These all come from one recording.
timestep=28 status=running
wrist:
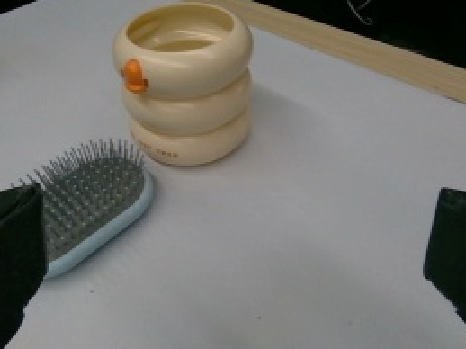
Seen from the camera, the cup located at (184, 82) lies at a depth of two hundred fifty-five millimetres.
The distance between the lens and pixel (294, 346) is two hundred twenty-three millimetres.
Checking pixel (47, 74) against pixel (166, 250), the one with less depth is pixel (166, 250).
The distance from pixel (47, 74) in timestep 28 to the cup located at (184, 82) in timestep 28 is two hundred forty-seven millimetres.
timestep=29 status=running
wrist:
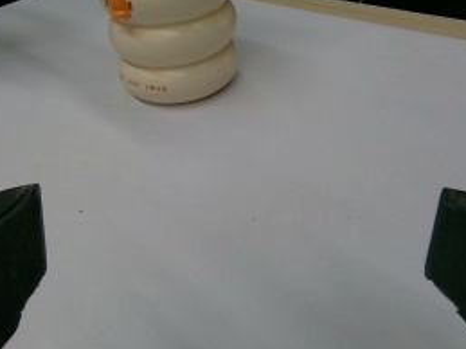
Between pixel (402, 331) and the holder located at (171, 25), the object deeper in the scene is the holder located at (171, 25).
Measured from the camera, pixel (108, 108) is three hundred twenty millimetres away.
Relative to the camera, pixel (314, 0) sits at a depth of five hundred ten millimetres.
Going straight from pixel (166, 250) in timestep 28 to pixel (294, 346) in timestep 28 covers ninety-nine millimetres.
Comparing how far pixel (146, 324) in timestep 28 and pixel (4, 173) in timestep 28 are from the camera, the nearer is pixel (146, 324) in timestep 28.
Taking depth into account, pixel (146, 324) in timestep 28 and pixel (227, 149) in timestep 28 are one hundred forty-five millimetres apart.
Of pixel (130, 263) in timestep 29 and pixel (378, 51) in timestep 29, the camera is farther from pixel (378, 51) in timestep 29.
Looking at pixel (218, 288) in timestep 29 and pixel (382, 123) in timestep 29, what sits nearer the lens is pixel (218, 288) in timestep 29.
